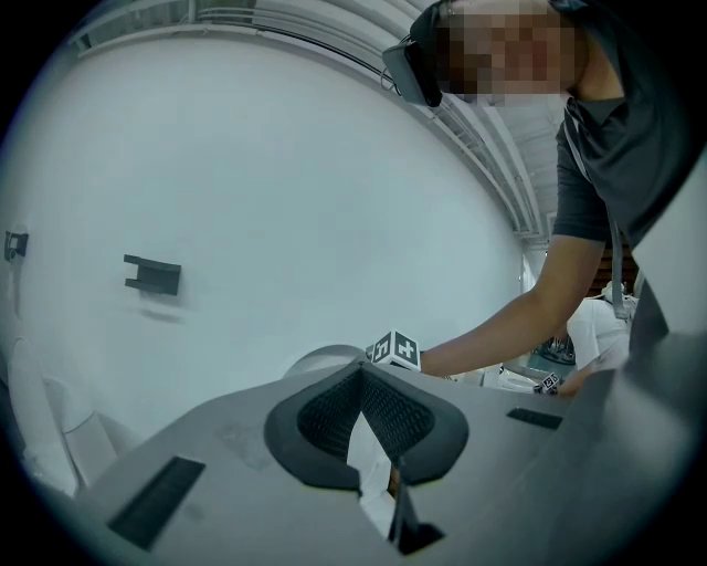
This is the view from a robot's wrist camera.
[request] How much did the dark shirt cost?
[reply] Can't tell from the photo.
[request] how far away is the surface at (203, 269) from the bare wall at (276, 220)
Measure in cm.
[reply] 28.9
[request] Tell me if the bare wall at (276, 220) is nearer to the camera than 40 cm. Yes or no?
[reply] no
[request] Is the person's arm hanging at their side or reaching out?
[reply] The person's arm is reaching out.
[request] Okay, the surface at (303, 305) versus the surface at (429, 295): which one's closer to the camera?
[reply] surface at (303, 305)
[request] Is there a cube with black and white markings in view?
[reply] Yes, there is.
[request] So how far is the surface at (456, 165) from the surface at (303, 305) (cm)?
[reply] 168.3
